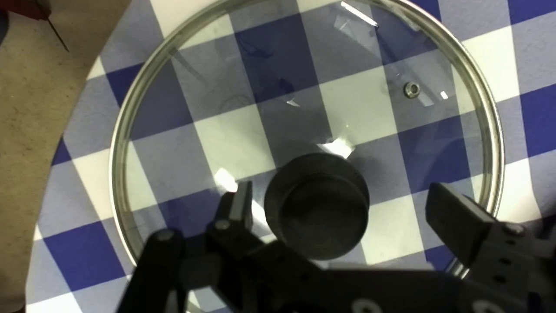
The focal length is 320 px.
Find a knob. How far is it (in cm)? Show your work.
Location: (319, 208)
Opposite edges: (275, 174), (364, 234)
Size in the image = √((364 − 275)² + (234 − 174)²) = 107 px
True size ≈ 5.4 cm
Distance from the camera = focal length × true size ÷ size in the image = 320 × 5.4 ÷ 107 = 16.1 cm
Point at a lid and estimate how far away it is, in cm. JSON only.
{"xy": [299, 126], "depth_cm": 19.7}
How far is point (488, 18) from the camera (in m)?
0.19
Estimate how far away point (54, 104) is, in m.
0.92
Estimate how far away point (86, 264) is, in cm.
21.7
